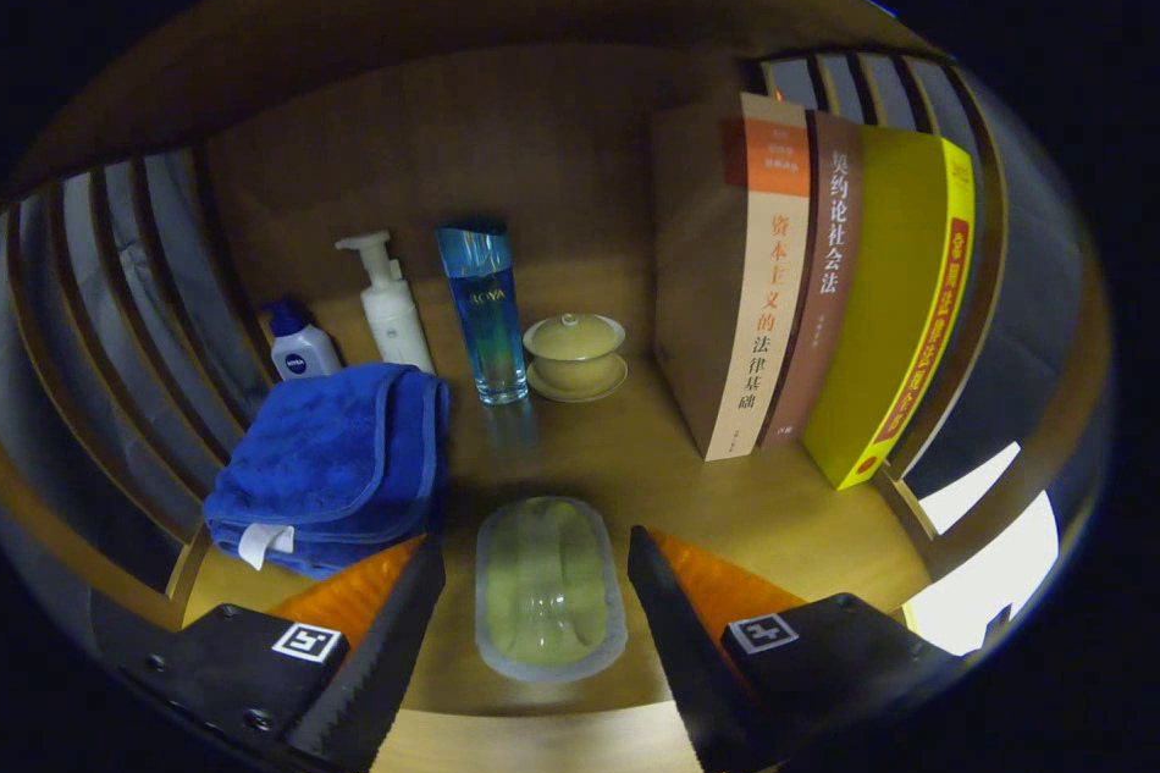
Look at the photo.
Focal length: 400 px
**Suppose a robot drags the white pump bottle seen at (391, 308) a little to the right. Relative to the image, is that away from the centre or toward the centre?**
toward the centre

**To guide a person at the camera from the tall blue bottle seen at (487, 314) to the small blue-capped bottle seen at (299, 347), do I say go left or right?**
left

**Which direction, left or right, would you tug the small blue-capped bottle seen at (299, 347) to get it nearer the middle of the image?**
right

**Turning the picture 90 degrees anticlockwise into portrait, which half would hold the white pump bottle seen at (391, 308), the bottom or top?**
bottom

